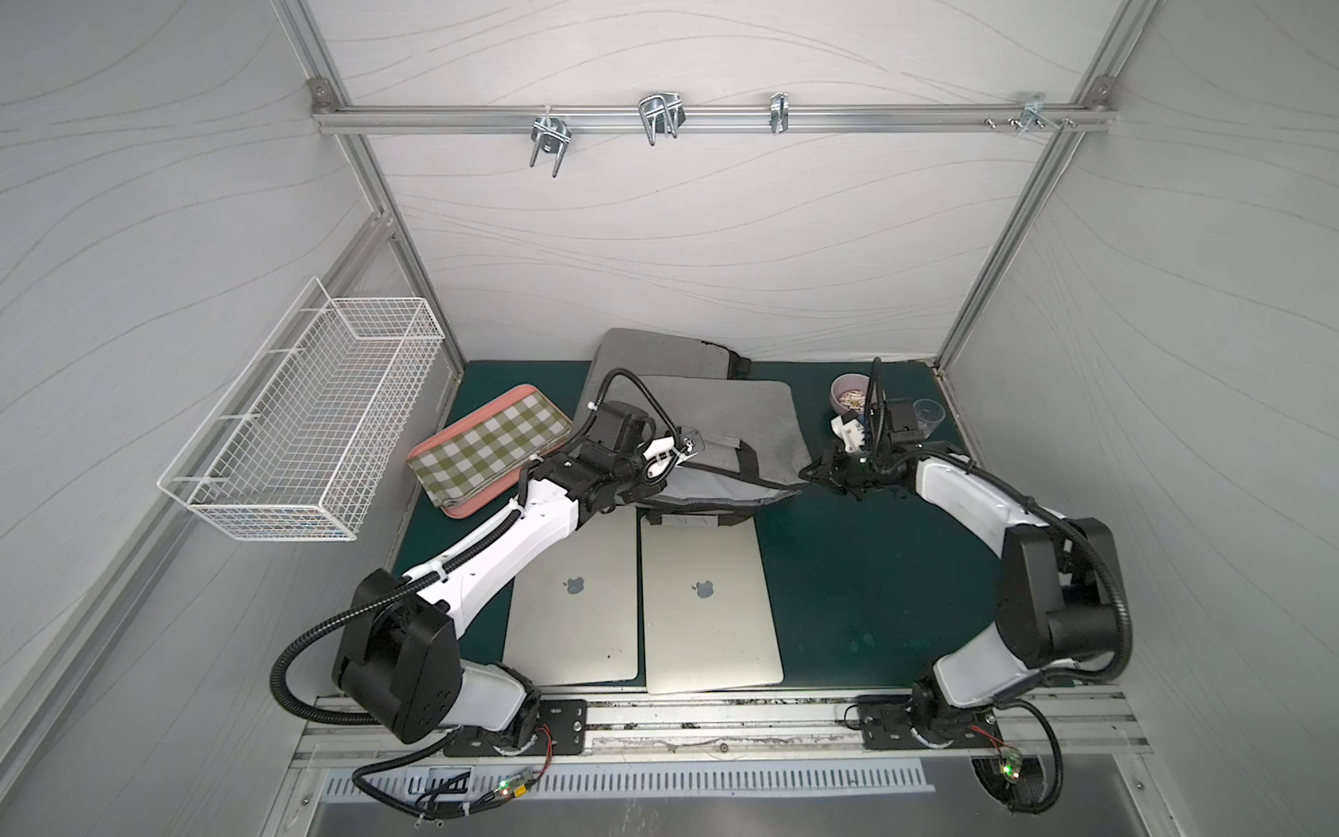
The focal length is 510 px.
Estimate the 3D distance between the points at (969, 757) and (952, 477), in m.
0.45
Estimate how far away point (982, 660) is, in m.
0.58
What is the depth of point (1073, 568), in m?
0.51
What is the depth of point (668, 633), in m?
0.83
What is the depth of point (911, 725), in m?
0.75
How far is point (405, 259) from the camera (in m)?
1.01
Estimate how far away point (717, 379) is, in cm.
113.4
